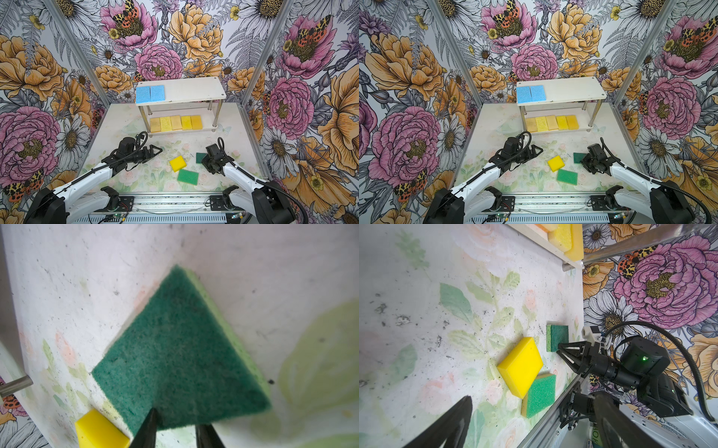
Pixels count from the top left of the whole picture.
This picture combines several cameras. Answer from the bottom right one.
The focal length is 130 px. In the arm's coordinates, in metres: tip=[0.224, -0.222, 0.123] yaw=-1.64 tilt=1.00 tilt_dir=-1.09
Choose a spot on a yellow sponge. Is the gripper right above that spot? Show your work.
Yellow sponge: at (520, 365)
Spot straight below the gripper: (462, 372)
Offset right in the image ~ 0.085 m
Offset up in the image ~ -0.004 m
Image right, in the arm's axes = (cos(yaw), sin(yaw)) = (cos(-1.64), sin(-1.64)) = (-0.069, -0.998)
Image up, in the arm's axes = (-sin(yaw), cos(yaw)) = (0.998, -0.069)
Move = offset right * image right + offset up * image up = 0.085 * (-0.069, -0.998) + (-0.004) * (0.998, -0.069) = (-0.010, -0.085) m
Goal = tip + move = (0.224, -0.222) + (-0.010, -0.085) = (0.214, -0.307) m
Distance to move = sqrt((-0.010)**2 + (-0.085)**2) = 0.086 m
Lined up (within 0.02 m)? 0.086 >= 0.02, so no
